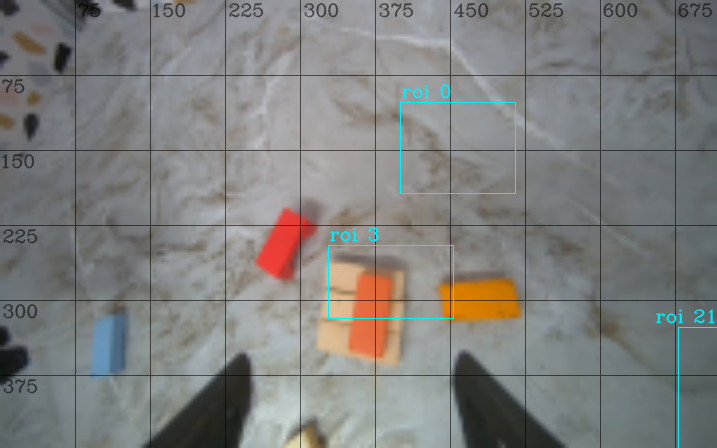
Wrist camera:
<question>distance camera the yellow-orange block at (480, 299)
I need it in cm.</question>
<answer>approx. 20.8 cm</answer>
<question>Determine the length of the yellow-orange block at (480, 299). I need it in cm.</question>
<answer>approx. 5.9 cm</answer>
